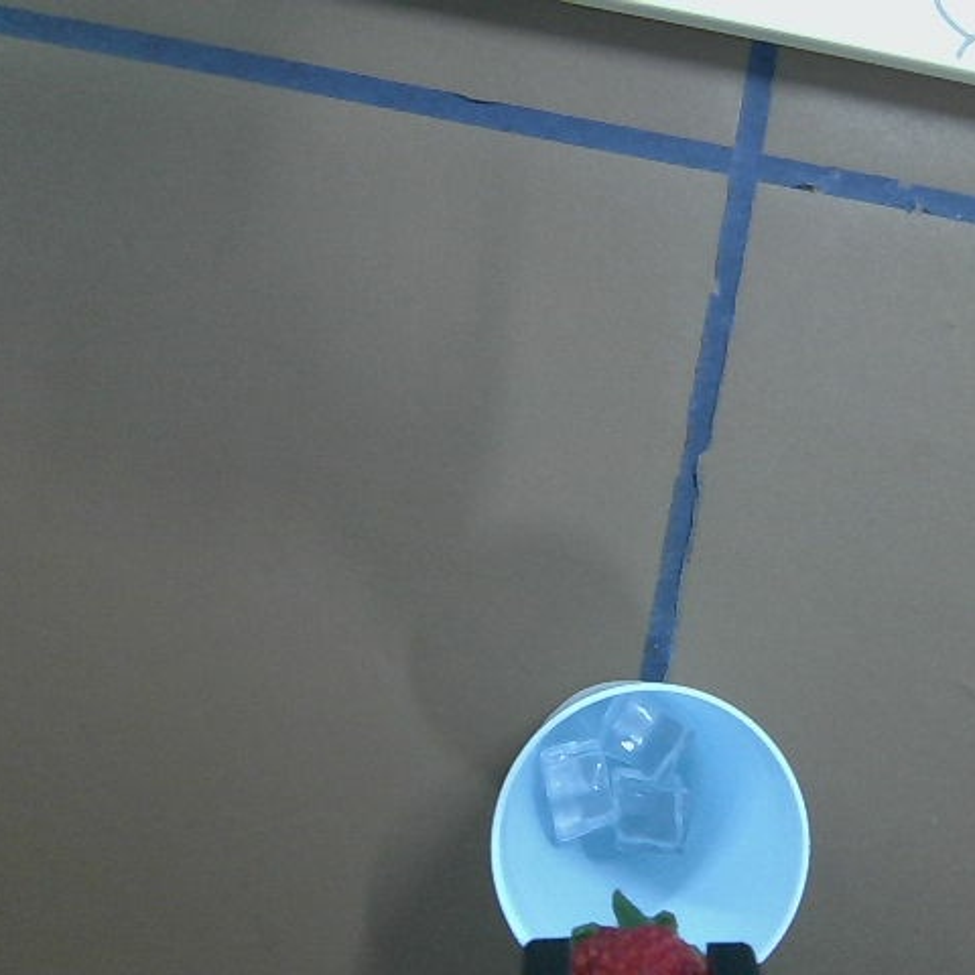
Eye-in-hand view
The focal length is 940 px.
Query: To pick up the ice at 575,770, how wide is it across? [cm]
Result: 2.0 cm
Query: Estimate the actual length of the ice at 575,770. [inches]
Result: 1.1 in
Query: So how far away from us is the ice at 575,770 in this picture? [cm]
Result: 30.0 cm
